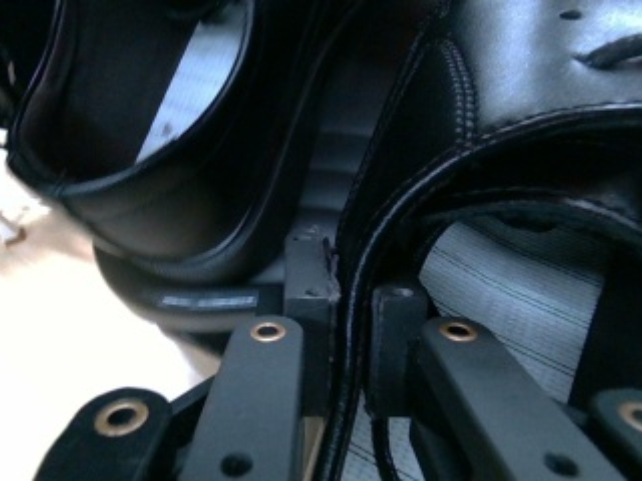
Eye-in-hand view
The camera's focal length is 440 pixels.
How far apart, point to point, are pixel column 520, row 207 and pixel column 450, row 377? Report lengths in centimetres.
about 3.4 centimetres

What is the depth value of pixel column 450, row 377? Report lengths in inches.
about 2.5 inches

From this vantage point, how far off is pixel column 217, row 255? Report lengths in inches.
about 6.8 inches

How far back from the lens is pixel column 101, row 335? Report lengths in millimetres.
about 302 millimetres

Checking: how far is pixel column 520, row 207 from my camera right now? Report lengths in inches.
about 3.1 inches

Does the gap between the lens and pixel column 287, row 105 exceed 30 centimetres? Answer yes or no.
no

